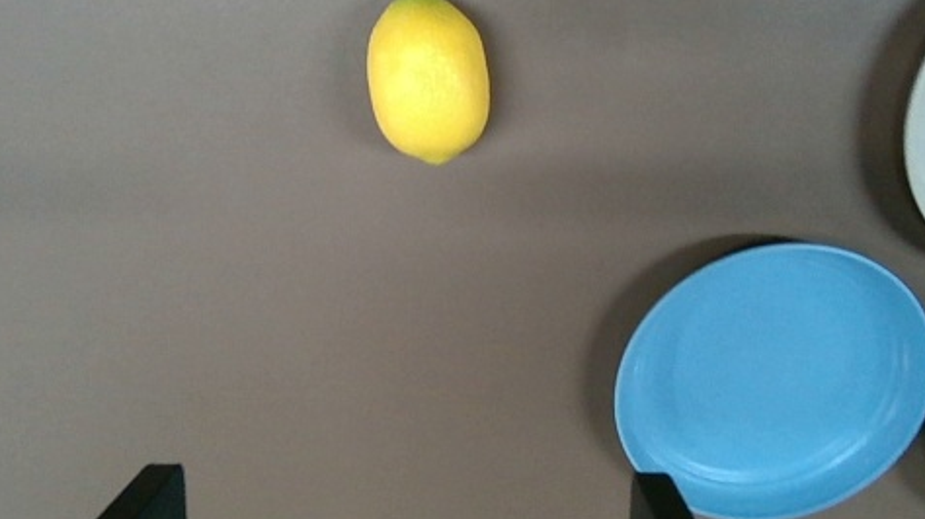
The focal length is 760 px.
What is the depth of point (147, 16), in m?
0.419
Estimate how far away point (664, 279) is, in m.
0.470
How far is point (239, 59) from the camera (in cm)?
42.7
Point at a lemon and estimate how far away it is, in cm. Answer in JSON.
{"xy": [426, 53], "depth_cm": 36.8}
